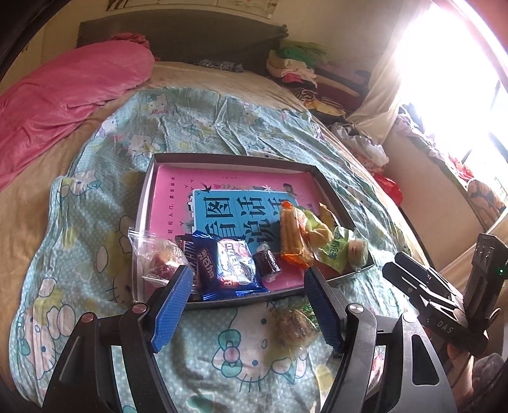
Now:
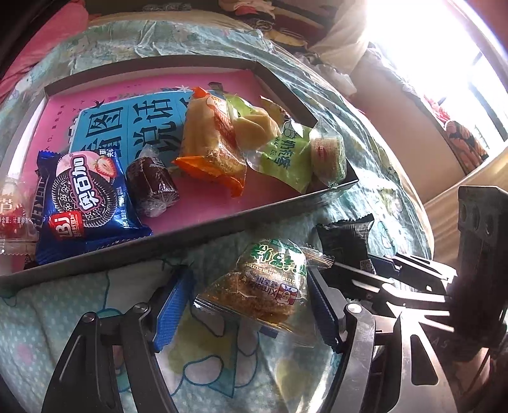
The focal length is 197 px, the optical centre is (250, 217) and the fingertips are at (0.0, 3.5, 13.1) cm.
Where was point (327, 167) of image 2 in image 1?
[356, 259]
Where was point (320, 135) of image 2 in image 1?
[354, 237]
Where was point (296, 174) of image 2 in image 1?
[338, 263]
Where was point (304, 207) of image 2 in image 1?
[340, 281]
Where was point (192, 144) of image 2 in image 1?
[288, 244]
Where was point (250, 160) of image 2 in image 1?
[316, 254]
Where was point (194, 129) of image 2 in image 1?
[288, 234]
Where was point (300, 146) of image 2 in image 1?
[342, 245]
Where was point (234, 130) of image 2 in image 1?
[307, 235]
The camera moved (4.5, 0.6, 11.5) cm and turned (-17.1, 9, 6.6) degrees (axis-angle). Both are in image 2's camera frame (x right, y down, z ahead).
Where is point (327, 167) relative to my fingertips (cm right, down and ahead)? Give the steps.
Same point in image 1: (356, 259)
Lens distortion: too large to triangulate
Depth ≈ 13.5 cm
Right of the camera ≈ 5.8 cm
Down from the camera ≈ -3.7 cm
Offset = (right, down, depth) − fingertips = (5.8, -3.7, 13.5) − (0.0, 3.5, 13.1) = (5.8, -7.2, 0.4) cm
Would closing now pinch that exact spot? no
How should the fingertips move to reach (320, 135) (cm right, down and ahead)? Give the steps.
Same point in image 1: (354, 237)
Lens distortion: too large to triangulate
Depth ≈ 14.5 cm
Right of the camera ≈ 5.8 cm
Down from the camera ≈ -6.8 cm
Offset = (right, down, depth) − fingertips = (5.8, -6.8, 14.5) − (0.0, 3.5, 13.1) = (5.8, -10.3, 1.4) cm
Would closing now pinch that exact spot? no
